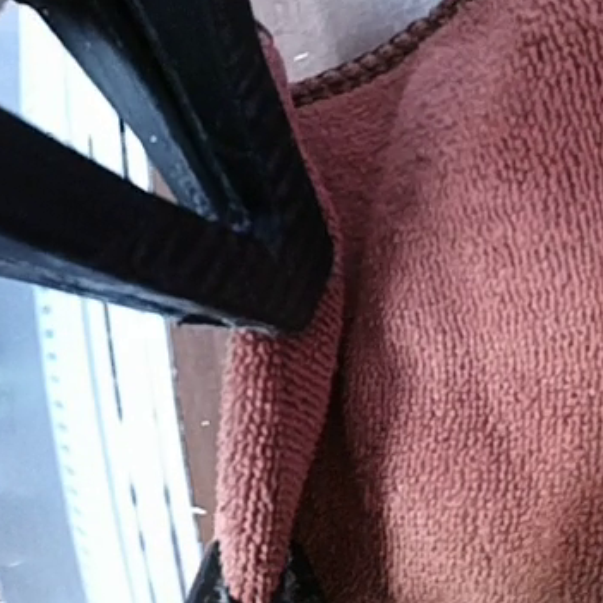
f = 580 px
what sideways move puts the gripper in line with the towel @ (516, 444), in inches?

The left/right gap between the gripper fingers and the towel @ (516, 444) measures 1.4 inches right.

